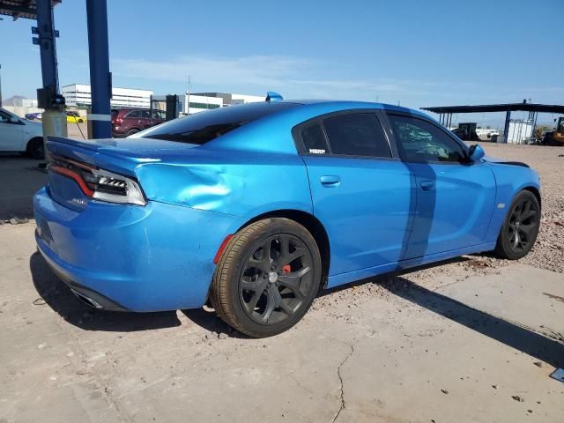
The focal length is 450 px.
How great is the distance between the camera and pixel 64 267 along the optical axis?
2.62 meters

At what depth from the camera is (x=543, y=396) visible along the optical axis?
2473 mm

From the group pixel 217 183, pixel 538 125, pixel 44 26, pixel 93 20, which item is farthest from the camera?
pixel 538 125

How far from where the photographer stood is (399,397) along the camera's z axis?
2410 millimetres

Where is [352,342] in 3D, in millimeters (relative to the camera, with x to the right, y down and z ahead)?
(459, 858, 2963)

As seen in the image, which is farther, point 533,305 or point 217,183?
point 533,305

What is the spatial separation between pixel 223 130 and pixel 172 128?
0.71m

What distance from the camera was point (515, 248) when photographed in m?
4.82

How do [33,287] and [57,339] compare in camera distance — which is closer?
[57,339]

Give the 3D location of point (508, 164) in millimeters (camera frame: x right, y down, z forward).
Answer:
(2310, -482, 4617)

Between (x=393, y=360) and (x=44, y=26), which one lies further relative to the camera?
(x=44, y=26)

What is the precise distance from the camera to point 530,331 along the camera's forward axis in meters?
3.24

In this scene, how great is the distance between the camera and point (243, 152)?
284 centimetres

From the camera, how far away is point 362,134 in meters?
3.47

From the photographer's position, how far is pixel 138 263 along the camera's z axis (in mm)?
2412

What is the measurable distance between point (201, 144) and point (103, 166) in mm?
646

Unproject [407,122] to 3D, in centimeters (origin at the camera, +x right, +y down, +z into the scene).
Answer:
(106, -75, 383)

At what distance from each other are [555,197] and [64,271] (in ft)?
28.6

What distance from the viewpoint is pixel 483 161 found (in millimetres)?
4359

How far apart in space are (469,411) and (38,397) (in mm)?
2181

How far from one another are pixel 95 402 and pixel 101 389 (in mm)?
109

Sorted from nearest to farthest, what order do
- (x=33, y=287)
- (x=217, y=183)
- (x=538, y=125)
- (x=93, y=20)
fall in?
(x=217, y=183)
(x=33, y=287)
(x=93, y=20)
(x=538, y=125)

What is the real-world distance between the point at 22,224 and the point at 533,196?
5894 millimetres
